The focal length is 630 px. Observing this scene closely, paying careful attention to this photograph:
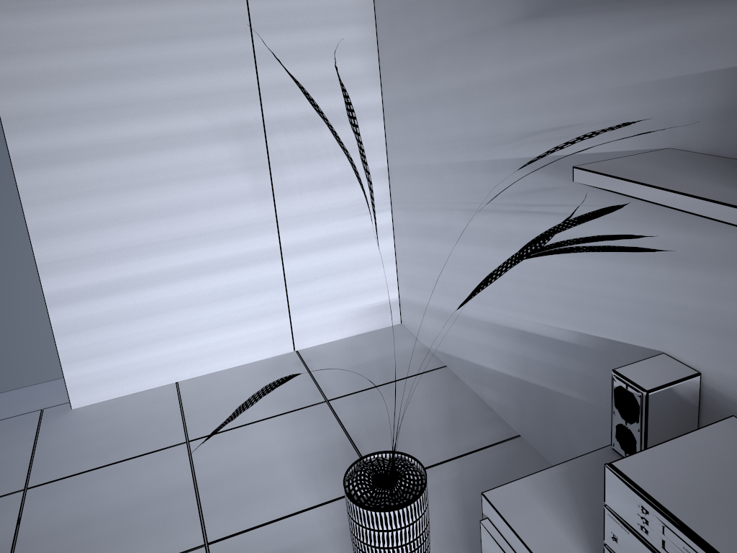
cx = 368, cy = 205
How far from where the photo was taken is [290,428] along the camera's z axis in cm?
264

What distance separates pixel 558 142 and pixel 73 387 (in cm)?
240

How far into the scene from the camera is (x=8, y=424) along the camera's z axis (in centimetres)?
286

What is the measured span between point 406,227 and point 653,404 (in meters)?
1.77

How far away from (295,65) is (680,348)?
2.04 m

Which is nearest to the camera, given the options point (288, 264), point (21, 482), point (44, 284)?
point (21, 482)

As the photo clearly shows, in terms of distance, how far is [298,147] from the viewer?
3048 millimetres

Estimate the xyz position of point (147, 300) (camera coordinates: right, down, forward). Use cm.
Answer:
(-103, 44, 295)

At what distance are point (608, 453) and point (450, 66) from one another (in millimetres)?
1461

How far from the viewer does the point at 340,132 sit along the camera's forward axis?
311 cm

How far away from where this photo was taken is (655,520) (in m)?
1.09

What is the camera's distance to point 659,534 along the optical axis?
1084 mm

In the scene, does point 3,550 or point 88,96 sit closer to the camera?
point 3,550

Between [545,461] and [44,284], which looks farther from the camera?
[44,284]

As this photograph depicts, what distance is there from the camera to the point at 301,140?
3047 mm

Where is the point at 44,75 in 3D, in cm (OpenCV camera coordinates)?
(-133, -53, 260)

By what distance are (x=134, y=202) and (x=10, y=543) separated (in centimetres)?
135

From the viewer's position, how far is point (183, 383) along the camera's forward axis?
306 centimetres

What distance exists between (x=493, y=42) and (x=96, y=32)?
1.64 metres

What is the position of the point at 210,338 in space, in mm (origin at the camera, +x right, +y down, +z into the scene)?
(-772, 649, 3098)

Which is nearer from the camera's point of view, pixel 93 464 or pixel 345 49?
pixel 93 464

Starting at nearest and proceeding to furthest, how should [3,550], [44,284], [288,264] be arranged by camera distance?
[3,550]
[44,284]
[288,264]

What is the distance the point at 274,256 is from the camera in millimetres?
3126
